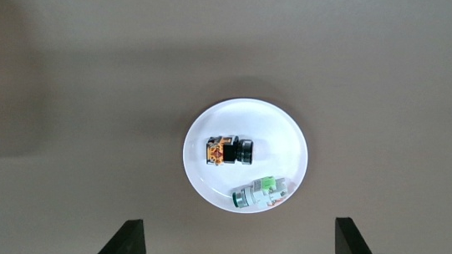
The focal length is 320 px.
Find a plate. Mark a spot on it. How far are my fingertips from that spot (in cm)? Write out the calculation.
Where the fingertips would meet: at (239, 224), depth ≈ 16.4 cm
Plate: at (254, 119), depth ≈ 47.5 cm
Forward = object depth - fingertip depth = 47.5 - 16.4 = 31.1 cm
Right of the fingertips ≈ 0.1 cm
Down from the fingertips ≈ -4.0 cm
Distance = sqrt(forward^2 + right^2 + down^2) = sqrt(31.1^2 + 0.1^2 + (-4.0)^2) = 31.4 cm
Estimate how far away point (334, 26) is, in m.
0.443
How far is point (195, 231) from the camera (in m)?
0.533
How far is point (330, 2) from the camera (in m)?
0.434
